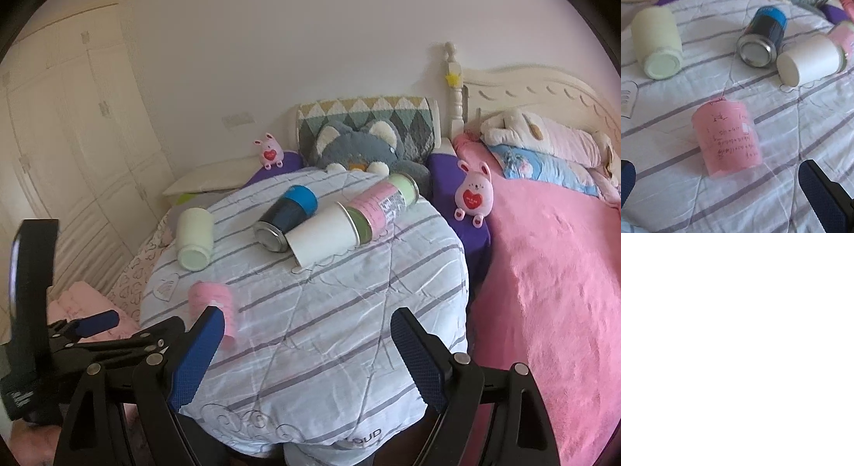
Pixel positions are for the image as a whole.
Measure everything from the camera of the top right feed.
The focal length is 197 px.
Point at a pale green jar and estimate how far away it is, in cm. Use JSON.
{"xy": [658, 43], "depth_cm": 24.7}
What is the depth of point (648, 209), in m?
0.18
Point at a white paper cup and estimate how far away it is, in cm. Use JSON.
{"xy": [811, 59], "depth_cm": 24.9}
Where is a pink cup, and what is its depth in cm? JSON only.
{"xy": [728, 138], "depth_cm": 17.4}
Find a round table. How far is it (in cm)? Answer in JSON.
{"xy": [831, 124], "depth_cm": 24.2}
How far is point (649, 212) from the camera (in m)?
0.18
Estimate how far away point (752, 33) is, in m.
0.27
